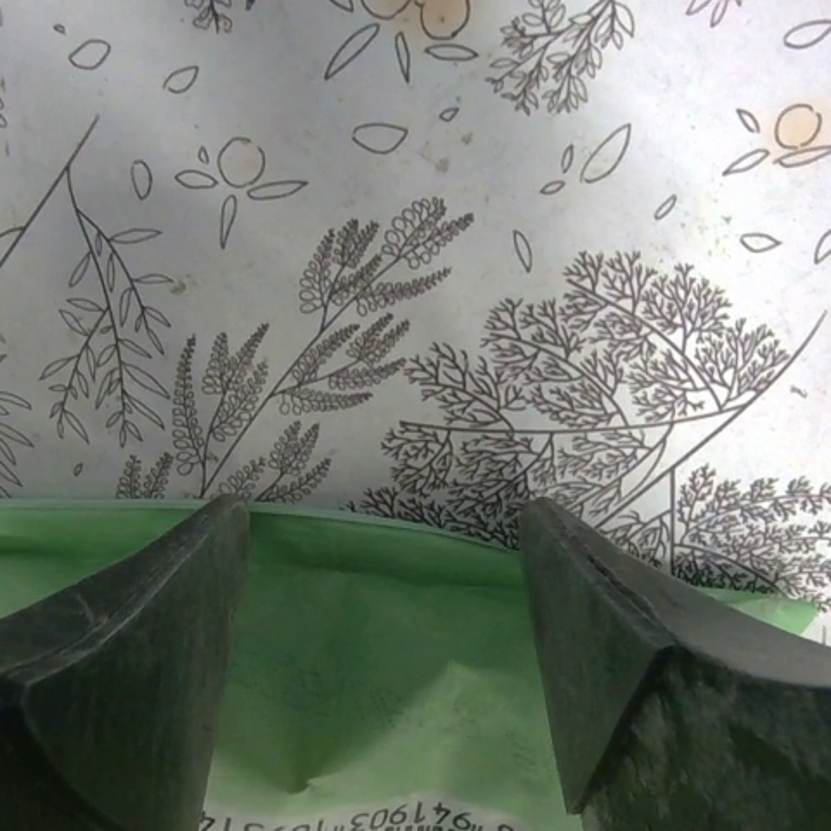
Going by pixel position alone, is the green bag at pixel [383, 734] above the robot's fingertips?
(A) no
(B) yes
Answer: (A) no
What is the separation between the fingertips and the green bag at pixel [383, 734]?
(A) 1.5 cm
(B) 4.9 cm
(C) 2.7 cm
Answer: (B) 4.9 cm
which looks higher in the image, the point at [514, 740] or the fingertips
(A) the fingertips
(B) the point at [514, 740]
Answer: (A) the fingertips
